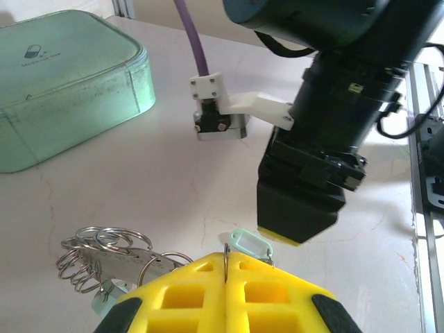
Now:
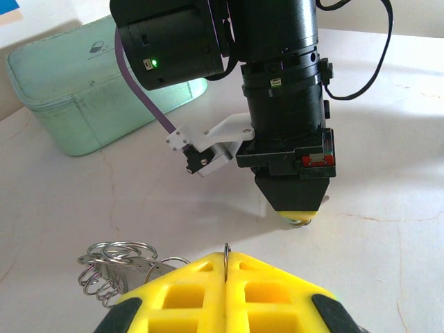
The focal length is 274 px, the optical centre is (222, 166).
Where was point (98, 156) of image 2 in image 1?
[35, 173]
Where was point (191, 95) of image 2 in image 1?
[139, 109]
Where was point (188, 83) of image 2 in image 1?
[135, 96]
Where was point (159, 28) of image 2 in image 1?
moved
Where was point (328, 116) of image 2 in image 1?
moved
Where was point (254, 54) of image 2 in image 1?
moved
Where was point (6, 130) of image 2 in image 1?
out of view
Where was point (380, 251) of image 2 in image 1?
[309, 270]
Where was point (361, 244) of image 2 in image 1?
[294, 265]
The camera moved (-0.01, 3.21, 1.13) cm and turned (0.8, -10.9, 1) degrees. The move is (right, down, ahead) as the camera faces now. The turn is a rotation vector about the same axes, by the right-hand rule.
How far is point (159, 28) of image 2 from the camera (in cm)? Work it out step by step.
In image 1: it moved, so can't triangulate
Depth by eye ≈ 16.3 cm
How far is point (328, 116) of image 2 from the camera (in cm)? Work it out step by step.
In image 1: it moved, so can't triangulate
Depth by eye ≈ 21.8 cm
